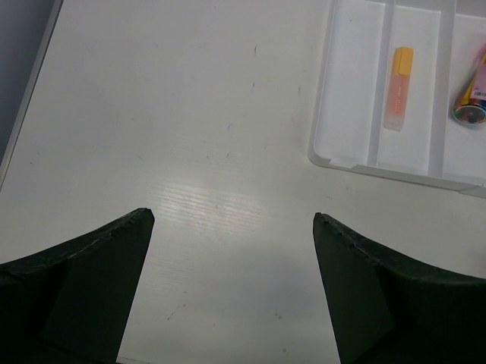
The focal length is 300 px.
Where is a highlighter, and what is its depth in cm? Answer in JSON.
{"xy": [404, 54], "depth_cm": 40.2}
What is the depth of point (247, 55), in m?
0.42
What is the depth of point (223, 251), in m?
0.38
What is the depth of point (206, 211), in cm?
38.5
